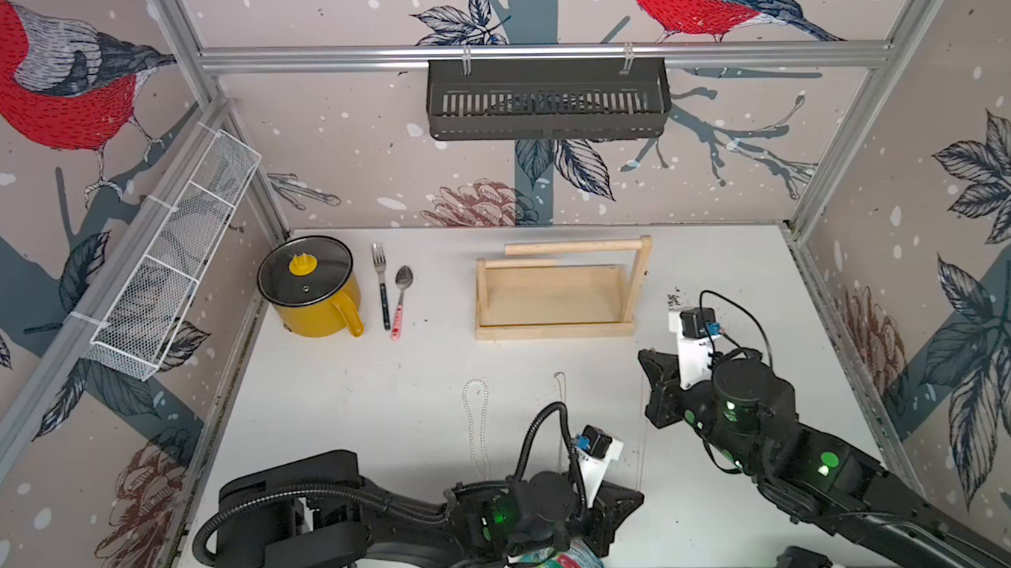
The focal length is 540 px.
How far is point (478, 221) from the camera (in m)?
1.263
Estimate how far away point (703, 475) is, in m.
0.882
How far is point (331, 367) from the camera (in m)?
1.005
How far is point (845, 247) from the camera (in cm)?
112.0
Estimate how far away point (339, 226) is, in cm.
125.9
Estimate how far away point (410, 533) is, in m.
0.516
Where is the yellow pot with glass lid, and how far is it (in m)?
(314, 285), 0.976 m
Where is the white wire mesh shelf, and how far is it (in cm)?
(134, 339), 73.3 cm
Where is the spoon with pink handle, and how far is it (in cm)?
(404, 276), 113.0 cm
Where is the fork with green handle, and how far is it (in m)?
(377, 250), 1.178 m
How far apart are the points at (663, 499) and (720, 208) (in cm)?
67.0
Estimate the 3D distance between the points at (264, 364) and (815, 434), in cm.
90.4
